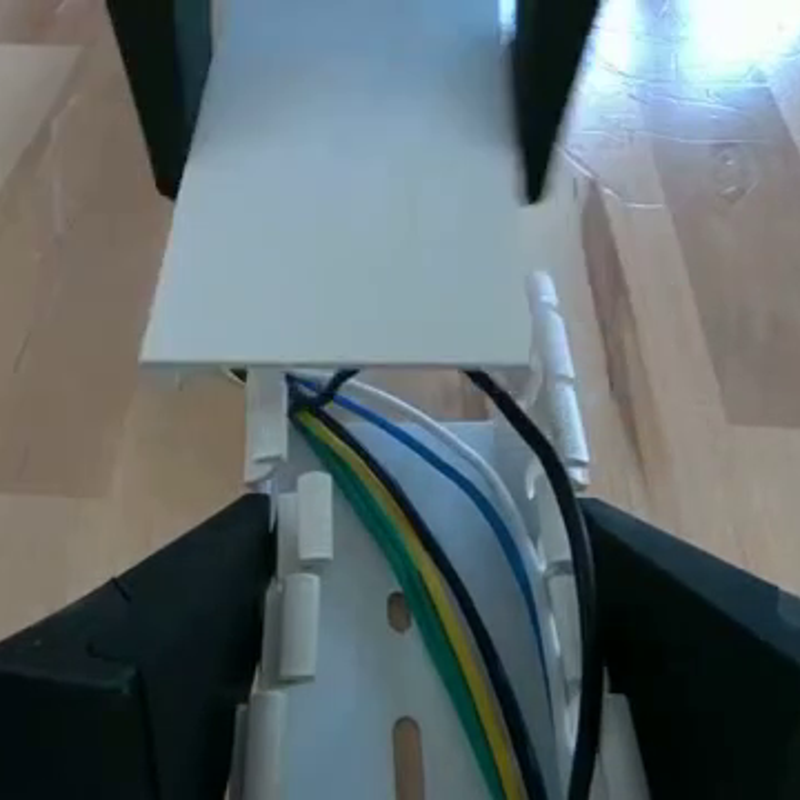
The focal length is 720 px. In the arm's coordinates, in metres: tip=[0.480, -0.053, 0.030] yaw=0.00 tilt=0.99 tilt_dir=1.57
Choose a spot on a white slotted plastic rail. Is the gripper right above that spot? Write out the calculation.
White slotted plastic rail: at (396, 667)
Going straight down, the gripper lands at: (417, 572)
Gap right in the picture ≈ -0.003 m
Gap up in the picture ≈ -0.013 m
Picture right, in the arm's axes = (cos(yaw), sin(yaw)) = (cos(0.00), sin(0.00)) = (1.000, 0.000)
Picture up, in the arm's axes = (-sin(yaw), cos(yaw)) = (0.000, 1.000)
Move = gap right * picture right + gap up * picture up = -0.003 * (1.000, 0.000) + (-0.013) * (0.000, 1.000) = (-0.003, -0.013) m
Target = tip + move = (0.480, -0.053) + (-0.003, -0.013) = (0.477, -0.066) m
Length of the move = sqrt((-0.003)^2 + (-0.013)^2) = 0.013 m
Lined up (within 0.02 m)? 0.013 < 0.02, so yes
